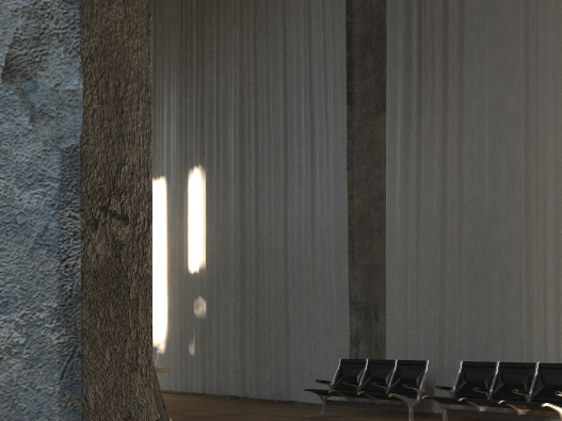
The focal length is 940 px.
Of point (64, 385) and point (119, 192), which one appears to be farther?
point (119, 192)

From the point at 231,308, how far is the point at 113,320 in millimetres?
15905

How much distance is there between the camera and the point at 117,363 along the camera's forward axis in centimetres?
126

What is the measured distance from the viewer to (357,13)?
15.1m

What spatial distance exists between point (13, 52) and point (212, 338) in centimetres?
1659

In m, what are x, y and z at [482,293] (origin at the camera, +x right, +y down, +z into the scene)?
(2.66, 1.09, 12.18)

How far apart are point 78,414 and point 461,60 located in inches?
483

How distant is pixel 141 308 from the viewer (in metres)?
1.37

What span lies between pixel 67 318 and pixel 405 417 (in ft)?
40.0

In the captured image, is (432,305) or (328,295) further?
(328,295)

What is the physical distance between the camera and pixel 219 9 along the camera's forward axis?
59.7 ft

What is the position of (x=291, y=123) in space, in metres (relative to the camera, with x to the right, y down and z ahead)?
(0.19, -1.44, 16.01)

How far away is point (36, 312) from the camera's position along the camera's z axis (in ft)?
3.71

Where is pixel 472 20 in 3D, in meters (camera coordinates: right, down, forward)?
(2.58, -2.53, 12.80)

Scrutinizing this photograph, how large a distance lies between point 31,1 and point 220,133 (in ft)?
54.9

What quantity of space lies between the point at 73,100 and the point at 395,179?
12738mm

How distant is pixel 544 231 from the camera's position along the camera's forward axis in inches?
449

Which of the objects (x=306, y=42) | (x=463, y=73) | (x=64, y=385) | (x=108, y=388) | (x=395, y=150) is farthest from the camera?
(x=306, y=42)

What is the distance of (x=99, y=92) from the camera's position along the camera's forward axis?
1.24m

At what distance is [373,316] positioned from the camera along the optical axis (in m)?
14.1

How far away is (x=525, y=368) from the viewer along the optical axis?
34.6 ft

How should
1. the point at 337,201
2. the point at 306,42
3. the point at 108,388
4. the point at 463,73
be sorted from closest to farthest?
the point at 108,388
the point at 463,73
the point at 337,201
the point at 306,42

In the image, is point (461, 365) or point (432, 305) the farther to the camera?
point (432, 305)
